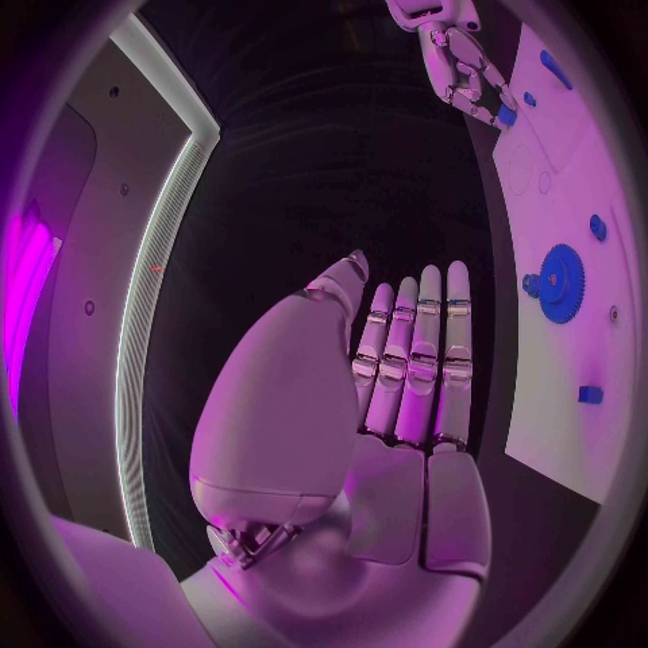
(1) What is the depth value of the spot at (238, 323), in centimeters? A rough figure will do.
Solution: Roughly 61 centimeters.
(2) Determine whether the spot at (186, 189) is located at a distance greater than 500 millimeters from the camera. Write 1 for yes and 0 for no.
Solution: 1
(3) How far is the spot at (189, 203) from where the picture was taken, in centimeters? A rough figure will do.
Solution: 92 centimeters or so.
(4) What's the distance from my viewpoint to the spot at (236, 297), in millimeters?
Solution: I'd estimate 624 millimeters.
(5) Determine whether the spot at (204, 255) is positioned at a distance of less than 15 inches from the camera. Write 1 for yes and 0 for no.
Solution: 0
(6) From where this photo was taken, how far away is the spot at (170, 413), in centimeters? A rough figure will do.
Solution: The camera is 71 centimeters from the spot at (170, 413).
